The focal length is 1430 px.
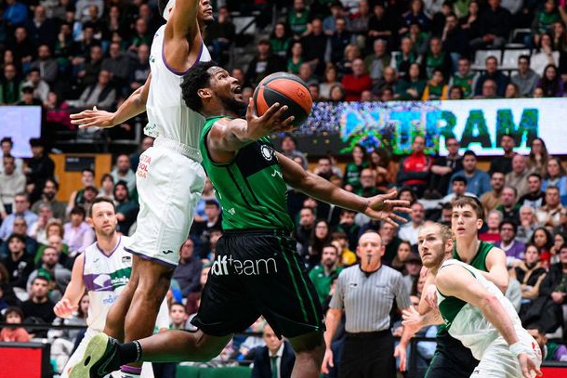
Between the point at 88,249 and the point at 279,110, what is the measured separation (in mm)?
4364

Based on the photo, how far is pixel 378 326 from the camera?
13.2 metres

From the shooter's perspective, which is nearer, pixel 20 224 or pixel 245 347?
pixel 245 347

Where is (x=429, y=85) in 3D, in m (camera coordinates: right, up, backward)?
(2.07, 1.46, -20.12)

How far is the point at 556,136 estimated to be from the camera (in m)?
18.4

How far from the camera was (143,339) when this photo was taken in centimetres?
824

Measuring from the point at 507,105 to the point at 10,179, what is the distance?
7471mm

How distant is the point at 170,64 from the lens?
8.75 metres

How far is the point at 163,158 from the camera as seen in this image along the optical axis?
8975 mm

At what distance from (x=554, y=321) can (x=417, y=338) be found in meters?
1.48

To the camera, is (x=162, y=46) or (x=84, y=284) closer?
(x=162, y=46)

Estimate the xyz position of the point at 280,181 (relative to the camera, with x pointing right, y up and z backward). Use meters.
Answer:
(-0.02, 0.04, -8.25)

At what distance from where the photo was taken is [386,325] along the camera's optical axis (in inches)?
520

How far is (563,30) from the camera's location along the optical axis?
2009 centimetres

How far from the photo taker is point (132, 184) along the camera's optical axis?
20046 mm

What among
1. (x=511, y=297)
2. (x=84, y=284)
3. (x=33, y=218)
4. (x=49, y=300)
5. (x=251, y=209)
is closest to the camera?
(x=251, y=209)

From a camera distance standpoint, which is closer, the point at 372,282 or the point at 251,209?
the point at 251,209

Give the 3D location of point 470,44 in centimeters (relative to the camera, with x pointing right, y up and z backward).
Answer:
(274, 212, -2084)

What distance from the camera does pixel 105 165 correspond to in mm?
21488

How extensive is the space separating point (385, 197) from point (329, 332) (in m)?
6.10

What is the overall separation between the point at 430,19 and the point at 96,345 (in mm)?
14679

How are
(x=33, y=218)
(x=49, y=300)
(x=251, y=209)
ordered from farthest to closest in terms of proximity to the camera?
1. (x=33, y=218)
2. (x=49, y=300)
3. (x=251, y=209)

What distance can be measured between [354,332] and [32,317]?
506cm
